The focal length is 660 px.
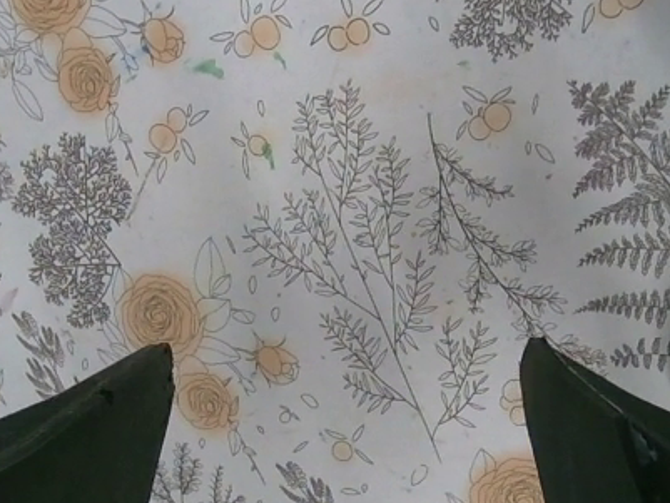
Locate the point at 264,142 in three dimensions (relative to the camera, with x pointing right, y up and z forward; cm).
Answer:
(-2.8, 4.3, 26.4)

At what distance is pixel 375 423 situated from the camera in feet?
0.888

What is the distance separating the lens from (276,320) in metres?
0.275

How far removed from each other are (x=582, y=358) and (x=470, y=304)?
47 millimetres

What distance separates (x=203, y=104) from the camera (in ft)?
0.882

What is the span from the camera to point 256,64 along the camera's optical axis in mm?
261

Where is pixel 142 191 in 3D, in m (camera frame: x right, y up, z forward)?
(-0.081, 0.025, 0.282)

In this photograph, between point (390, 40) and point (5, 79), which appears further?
point (5, 79)

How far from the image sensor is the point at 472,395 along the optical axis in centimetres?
25.8

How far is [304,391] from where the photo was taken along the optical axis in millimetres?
277

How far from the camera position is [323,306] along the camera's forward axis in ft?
0.882

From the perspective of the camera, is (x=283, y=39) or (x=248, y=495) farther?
(x=248, y=495)

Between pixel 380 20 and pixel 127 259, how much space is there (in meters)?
0.146

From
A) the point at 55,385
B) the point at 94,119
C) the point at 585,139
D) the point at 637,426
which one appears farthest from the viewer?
the point at 55,385

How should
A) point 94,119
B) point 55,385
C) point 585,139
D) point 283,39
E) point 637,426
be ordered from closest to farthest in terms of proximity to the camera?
point 637,426
point 585,139
point 283,39
point 94,119
point 55,385

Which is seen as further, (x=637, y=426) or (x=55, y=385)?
(x=55, y=385)

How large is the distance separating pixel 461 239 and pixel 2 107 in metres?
0.208

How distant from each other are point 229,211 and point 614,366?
16.3 centimetres

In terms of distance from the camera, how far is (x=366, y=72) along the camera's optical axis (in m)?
0.250

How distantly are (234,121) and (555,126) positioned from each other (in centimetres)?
12.4

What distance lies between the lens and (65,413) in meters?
0.100

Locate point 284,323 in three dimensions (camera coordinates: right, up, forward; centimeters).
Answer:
(-2.1, -3.0, 27.4)

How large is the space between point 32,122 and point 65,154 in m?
0.021
